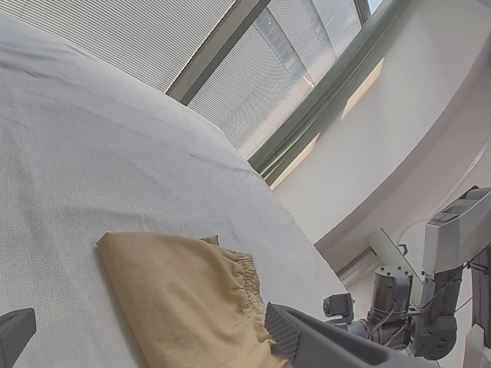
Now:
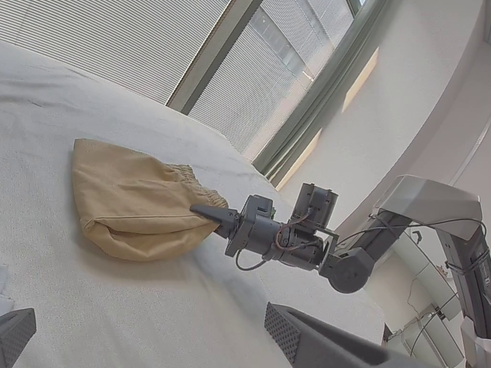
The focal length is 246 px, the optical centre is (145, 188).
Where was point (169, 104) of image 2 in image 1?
[168, 93]
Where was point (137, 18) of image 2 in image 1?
[143, 1]
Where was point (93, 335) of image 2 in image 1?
[69, 332]
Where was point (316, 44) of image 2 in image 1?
[320, 51]
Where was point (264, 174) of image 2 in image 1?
[260, 172]
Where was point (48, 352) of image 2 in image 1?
hidden
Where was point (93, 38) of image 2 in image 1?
[97, 17]
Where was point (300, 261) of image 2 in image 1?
moved
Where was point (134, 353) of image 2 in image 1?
[117, 355]
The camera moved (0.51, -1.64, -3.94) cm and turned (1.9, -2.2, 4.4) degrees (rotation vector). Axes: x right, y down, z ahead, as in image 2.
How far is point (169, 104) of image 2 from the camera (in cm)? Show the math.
Match in image 1: (168, 93)
Lens distortion: small
Without the rotation = (168, 93) rotated by (-1.9, 2.2, -4.4) degrees = (170, 100)
Disparity in y = 100 - 104 = -4 px, too small to triangulate
Depth by eye ≈ 153.4 cm
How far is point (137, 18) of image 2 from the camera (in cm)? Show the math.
Match in image 1: (143, 1)
Lens distortion: too large to triangulate
Depth by eye ≈ 110.3 cm
